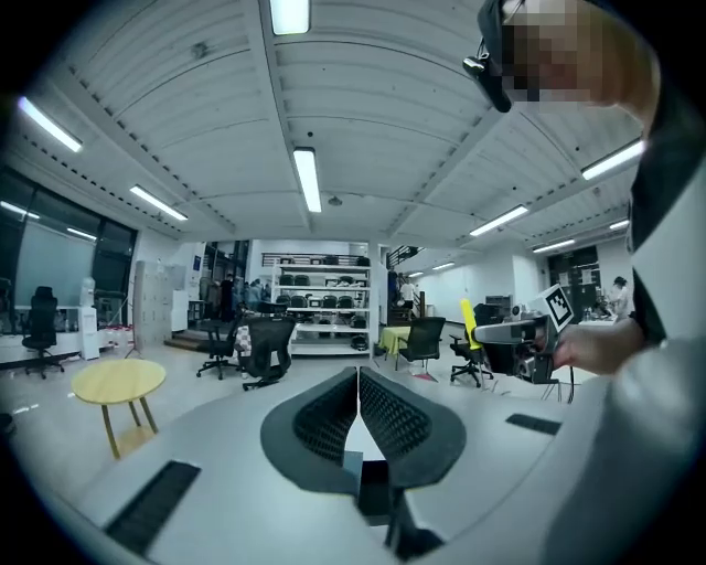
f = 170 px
straight-line distance point (317, 354) to point (408, 330) (m): 1.86
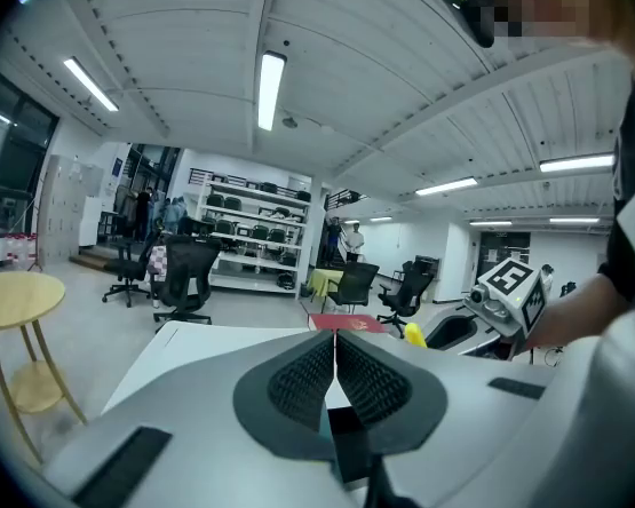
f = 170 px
straight-line distance point (410, 114) to point (403, 195) (m): 3.00
